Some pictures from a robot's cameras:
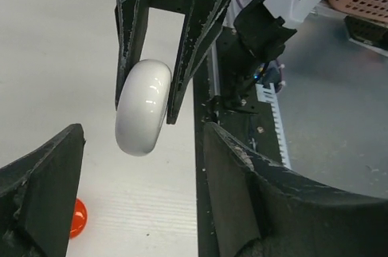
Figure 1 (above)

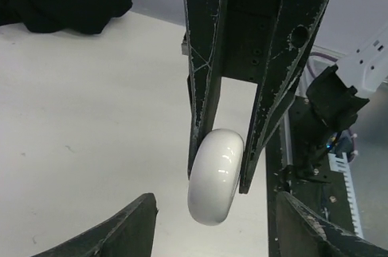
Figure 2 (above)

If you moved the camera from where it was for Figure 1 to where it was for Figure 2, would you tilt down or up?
Up

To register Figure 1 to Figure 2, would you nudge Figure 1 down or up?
Down

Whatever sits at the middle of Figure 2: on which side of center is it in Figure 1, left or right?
Left

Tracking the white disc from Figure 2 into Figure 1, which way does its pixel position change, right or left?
Left

